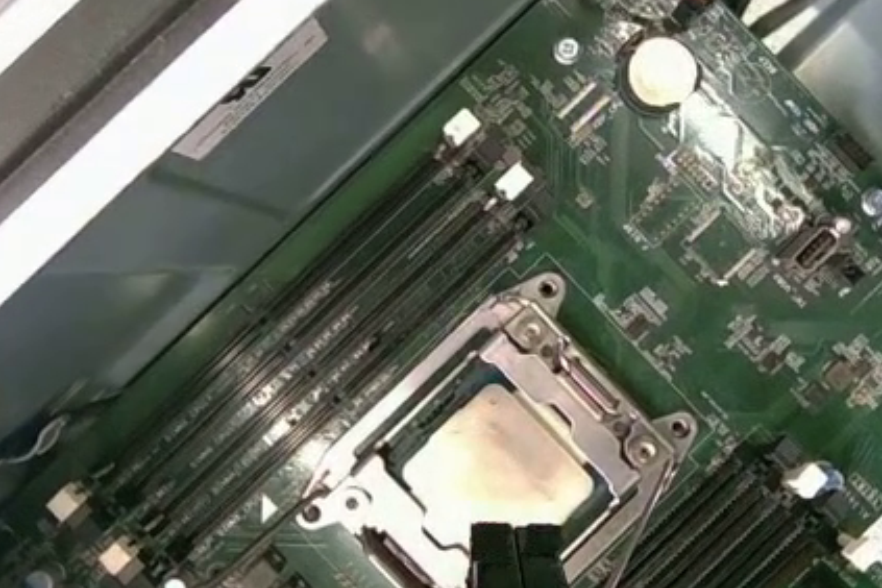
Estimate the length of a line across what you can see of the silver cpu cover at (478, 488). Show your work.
Actual size ~ 8.3 cm
Edges: (388, 572), (604, 373)
Apparent size = sqrt((604 - 388)**2 + (572 - 373)**2) = 294 px
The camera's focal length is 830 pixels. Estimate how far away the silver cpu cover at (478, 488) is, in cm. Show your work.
Distance from the camera = focal length * actual size / apparent size = 830 * 8.3 / 294 = 23.4 cm
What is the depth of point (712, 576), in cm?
23.5
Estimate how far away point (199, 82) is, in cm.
9.1
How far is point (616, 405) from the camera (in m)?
0.23
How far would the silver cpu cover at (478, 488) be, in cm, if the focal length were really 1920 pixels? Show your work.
Distance from the camera = focal length * actual size / apparent size = 1920 * 8.3 / 294 = 54.2 cm
